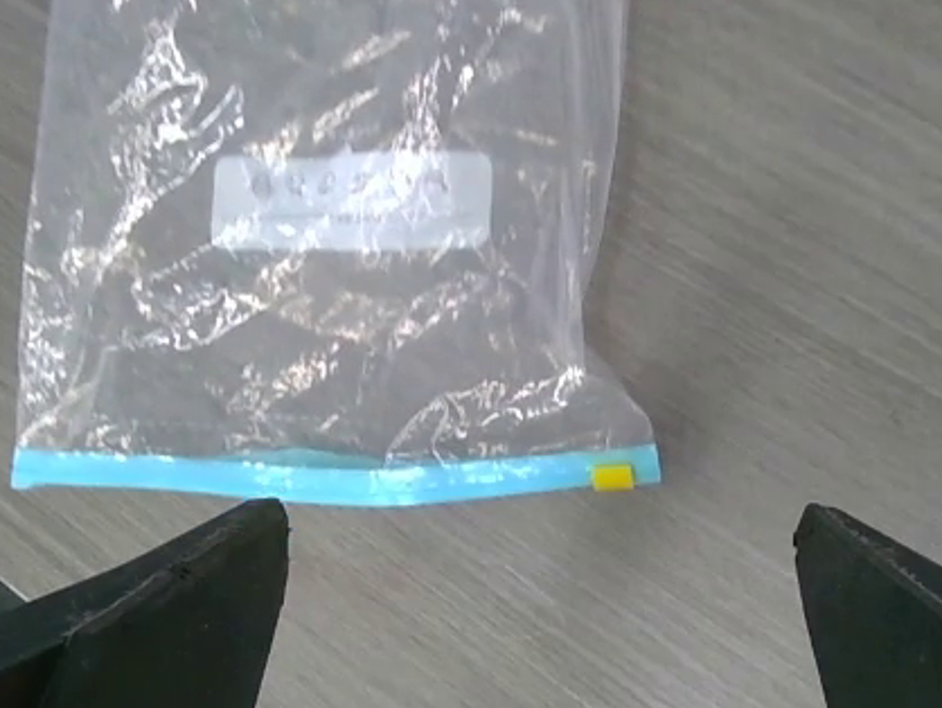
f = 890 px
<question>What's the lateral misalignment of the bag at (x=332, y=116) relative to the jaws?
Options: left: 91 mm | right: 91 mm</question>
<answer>left: 91 mm</answer>
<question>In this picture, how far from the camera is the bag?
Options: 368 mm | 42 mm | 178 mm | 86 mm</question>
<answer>368 mm</answer>
